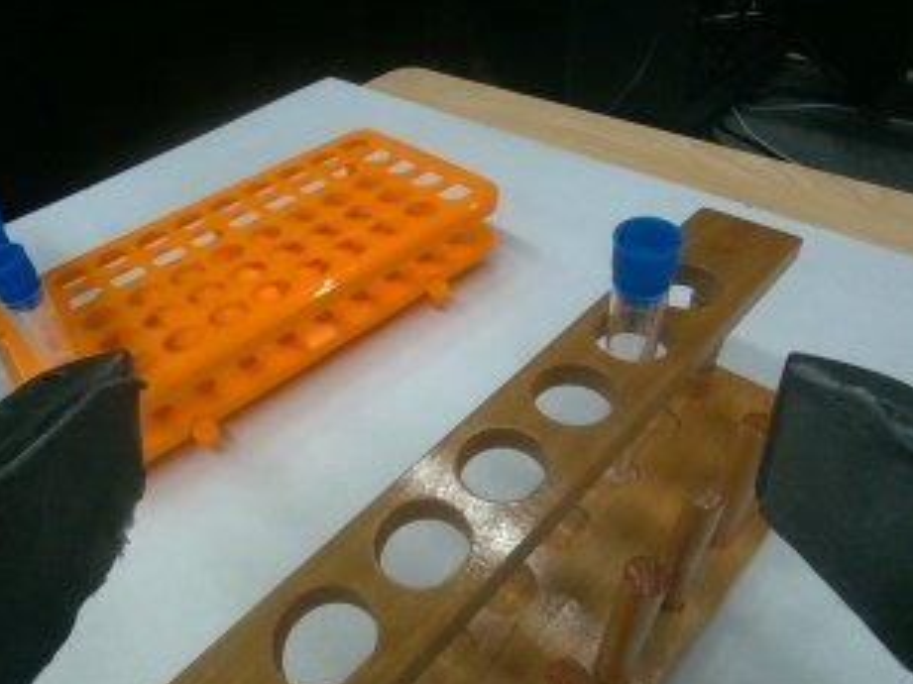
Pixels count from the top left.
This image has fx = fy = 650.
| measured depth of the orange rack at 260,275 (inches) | 12 |
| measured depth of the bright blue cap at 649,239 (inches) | 6 |
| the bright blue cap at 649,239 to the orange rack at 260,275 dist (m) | 0.20 |
